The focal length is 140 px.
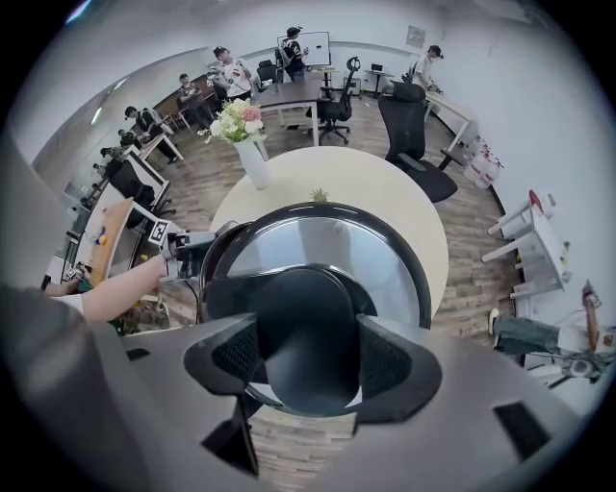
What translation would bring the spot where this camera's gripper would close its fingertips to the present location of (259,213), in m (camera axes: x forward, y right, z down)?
(0.473, -0.202, -0.188)

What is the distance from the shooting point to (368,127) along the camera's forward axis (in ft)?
6.914

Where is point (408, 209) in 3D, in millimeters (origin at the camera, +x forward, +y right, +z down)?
(537, 422, -158)

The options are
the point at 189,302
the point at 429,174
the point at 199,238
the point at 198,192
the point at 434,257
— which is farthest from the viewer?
the point at 198,192

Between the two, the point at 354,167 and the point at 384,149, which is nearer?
the point at 354,167

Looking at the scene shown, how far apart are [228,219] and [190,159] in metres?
3.292

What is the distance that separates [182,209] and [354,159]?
2.388 metres

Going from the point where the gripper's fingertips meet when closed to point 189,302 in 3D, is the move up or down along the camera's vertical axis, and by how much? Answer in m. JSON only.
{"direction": "down", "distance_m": 0.542}

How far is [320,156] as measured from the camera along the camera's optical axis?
2.268ft

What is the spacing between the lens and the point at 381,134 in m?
2.009

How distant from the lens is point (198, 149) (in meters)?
2.441

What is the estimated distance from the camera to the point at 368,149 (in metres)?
1.839

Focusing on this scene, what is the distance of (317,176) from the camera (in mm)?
635

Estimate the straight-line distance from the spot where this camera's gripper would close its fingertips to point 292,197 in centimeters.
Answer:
56.0

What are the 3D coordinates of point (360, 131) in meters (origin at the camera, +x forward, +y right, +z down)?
(2.054, 0.887, -2.002)

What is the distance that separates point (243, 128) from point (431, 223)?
0.798m

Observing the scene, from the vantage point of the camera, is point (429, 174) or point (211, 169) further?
point (211, 169)

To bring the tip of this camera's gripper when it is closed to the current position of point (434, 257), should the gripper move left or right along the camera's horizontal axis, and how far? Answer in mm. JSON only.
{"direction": "right", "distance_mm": 488}

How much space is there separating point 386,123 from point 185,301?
2.544 meters

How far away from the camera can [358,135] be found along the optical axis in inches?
78.86

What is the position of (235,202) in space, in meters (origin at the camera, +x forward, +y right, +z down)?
(0.620, -0.346, -0.205)

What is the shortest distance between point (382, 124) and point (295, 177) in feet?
9.693

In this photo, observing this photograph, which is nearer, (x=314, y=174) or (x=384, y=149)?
(x=314, y=174)

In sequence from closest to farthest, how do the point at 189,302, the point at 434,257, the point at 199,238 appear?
the point at 199,238, the point at 434,257, the point at 189,302

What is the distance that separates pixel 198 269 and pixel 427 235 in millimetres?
795

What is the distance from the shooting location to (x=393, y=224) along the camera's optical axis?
51.5 centimetres

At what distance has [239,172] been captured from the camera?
6.115 feet
